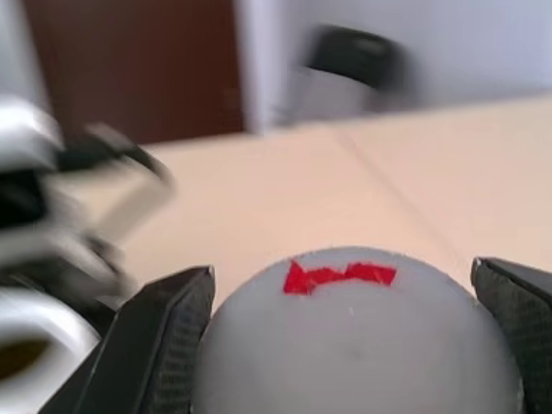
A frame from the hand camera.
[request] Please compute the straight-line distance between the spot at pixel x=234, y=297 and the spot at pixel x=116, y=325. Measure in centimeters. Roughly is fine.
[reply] Roughly 2cm in a straight line.
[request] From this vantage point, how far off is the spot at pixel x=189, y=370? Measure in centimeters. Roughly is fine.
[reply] Looks like 8cm.
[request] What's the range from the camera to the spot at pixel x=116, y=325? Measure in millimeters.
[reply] It's roughly 76mm from the lens.
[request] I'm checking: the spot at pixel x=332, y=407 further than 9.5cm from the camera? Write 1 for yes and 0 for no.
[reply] 0
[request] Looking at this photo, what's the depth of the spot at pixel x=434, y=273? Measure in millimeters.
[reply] Its depth is about 93mm.
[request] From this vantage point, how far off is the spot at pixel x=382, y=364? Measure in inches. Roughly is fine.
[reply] I'd estimate 3in.
